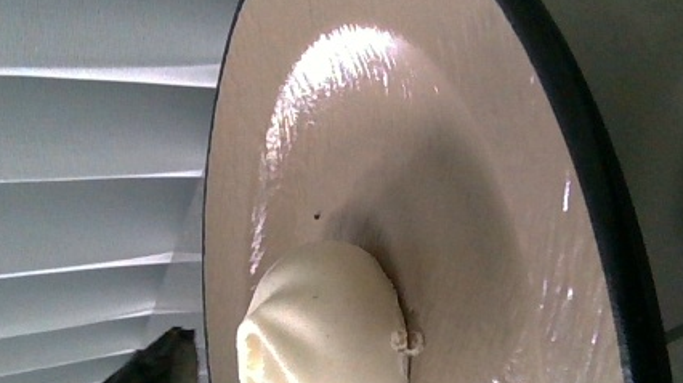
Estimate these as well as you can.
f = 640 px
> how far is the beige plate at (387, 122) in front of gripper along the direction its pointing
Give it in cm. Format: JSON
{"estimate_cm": 7.4}
